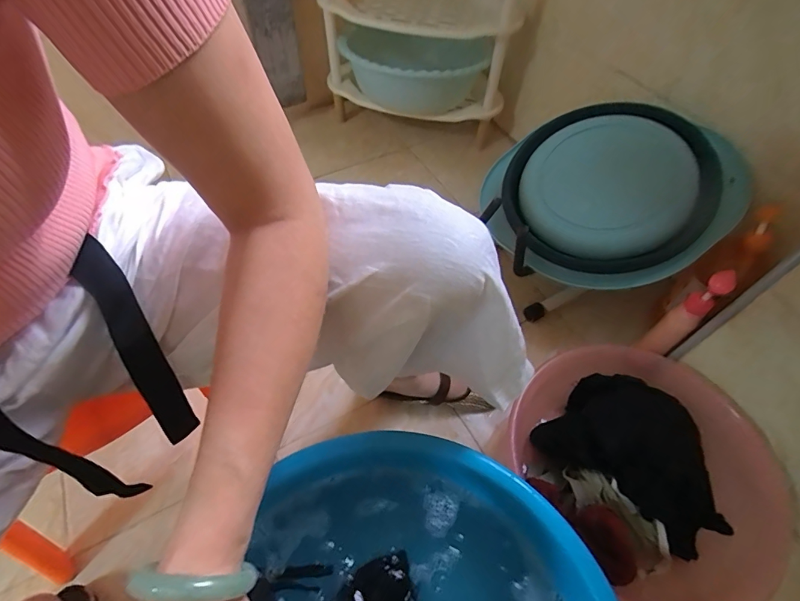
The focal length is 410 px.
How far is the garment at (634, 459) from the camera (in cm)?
61.3
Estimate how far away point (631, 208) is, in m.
0.675
